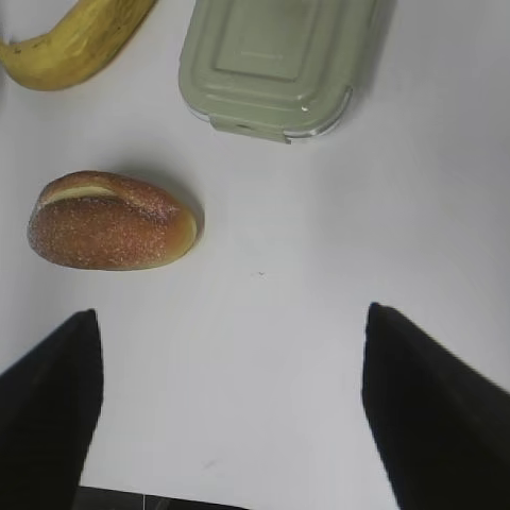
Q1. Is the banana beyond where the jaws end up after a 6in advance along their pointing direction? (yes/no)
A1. Yes.

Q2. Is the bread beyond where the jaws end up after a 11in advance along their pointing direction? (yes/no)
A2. No.

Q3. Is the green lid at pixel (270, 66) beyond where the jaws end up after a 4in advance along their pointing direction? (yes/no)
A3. Yes.

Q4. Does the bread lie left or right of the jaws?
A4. Left.

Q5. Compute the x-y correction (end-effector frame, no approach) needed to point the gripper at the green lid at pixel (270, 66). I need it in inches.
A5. Right: 1.0in, up: 1.6in.

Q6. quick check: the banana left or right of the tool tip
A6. Left.

